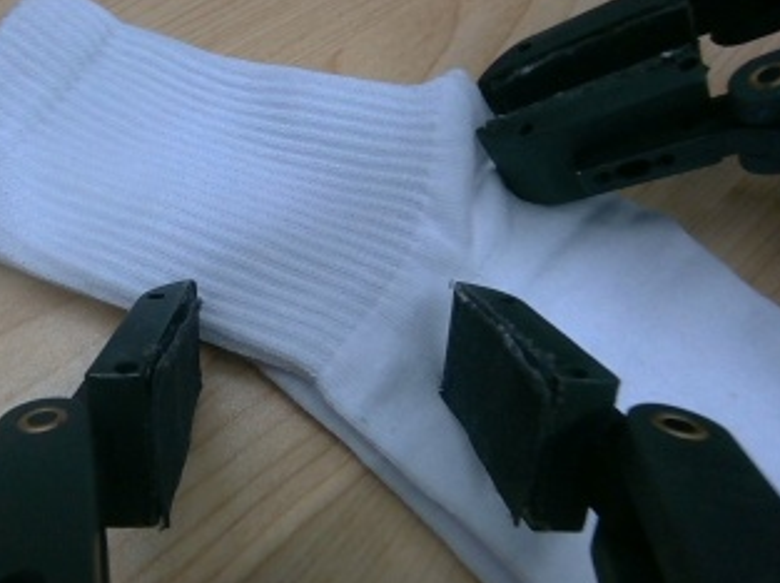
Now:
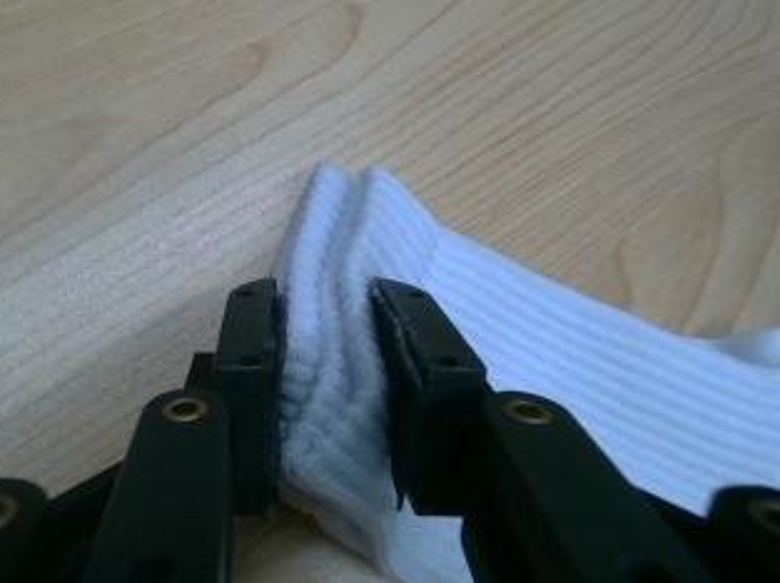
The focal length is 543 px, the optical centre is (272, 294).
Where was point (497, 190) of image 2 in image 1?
[211, 30]
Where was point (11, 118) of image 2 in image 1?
out of view
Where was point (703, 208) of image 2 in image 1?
[436, 17]
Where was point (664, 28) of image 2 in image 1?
out of view
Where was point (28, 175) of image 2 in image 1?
out of view
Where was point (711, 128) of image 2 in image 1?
out of view
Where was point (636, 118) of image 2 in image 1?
out of view
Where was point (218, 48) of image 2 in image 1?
out of view
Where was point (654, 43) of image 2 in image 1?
out of view
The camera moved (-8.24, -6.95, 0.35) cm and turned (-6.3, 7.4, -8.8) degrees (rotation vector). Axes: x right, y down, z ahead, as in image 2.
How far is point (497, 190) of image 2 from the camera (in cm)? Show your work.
Match in image 1: (211, 30)
Lens distortion: small
Corrected for the turn = (211, 30) rotated by (6.3, -7.4, 8.8) degrees = (182, -67)
Parallax in x = 182 - 497 = -315 px
Pixels from centre = 182 - 272 = -90 px
Depth = (focal length · move right - pixels from centre · move ahead) / parallax = (543 · (-8.24) - (-90) · 0.35) / (-315) = (-4474.32 - (-31.5)) / (-315) = -4442.82 / (-315) = 14.1 cm
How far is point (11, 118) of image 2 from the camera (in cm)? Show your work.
Match in image 1: out of view, so can't triangulate
Depth by eye ≈ 11.8 cm
